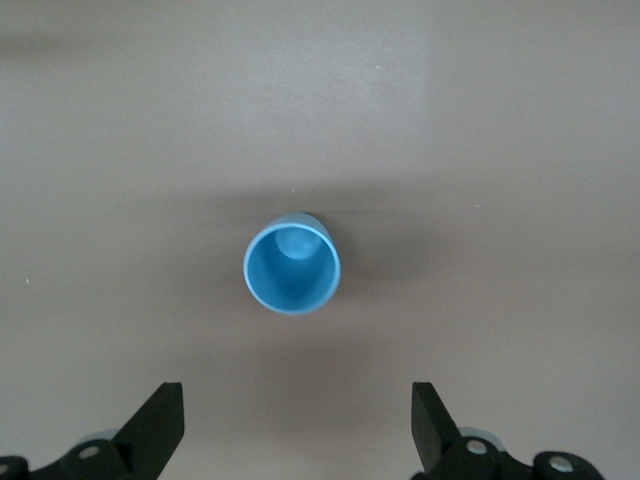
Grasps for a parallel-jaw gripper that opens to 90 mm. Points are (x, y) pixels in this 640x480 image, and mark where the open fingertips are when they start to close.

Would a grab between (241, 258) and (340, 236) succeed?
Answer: Yes

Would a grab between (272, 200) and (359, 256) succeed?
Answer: No

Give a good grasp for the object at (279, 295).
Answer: [[242, 251], [343, 267]]

